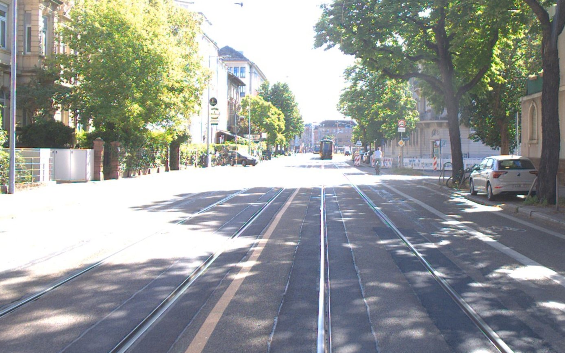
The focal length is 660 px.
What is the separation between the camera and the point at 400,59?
30046mm

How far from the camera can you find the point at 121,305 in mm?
6688

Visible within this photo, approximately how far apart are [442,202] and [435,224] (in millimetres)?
6564

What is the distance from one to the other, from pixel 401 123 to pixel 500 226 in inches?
1454

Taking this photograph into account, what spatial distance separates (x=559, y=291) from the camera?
23.9ft

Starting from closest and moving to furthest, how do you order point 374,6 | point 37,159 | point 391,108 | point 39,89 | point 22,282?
point 22,282 < point 37,159 < point 374,6 < point 39,89 < point 391,108

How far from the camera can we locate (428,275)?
832 cm

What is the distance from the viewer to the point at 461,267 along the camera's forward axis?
882cm

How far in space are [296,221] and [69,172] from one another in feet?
53.9

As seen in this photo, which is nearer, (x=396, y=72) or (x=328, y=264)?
(x=328, y=264)

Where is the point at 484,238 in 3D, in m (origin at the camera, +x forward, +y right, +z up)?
(11.86, 3.70, -1.08)

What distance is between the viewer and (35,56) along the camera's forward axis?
3414 cm

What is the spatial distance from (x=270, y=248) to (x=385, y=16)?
18260 millimetres

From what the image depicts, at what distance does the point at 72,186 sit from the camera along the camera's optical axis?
25.2 metres

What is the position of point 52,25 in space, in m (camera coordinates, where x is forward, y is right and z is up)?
(35.94, -12.38, 7.76)

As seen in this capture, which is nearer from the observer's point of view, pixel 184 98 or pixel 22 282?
pixel 22 282

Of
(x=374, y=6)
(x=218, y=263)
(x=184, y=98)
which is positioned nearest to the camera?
(x=218, y=263)

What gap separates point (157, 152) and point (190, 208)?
73.5ft

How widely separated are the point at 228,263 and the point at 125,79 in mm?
23768

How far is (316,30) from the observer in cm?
3201

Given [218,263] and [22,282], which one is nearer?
[22,282]

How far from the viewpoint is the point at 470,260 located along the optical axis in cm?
948

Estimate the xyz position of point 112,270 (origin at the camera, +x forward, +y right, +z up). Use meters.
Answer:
(8.54, -2.14, -1.14)
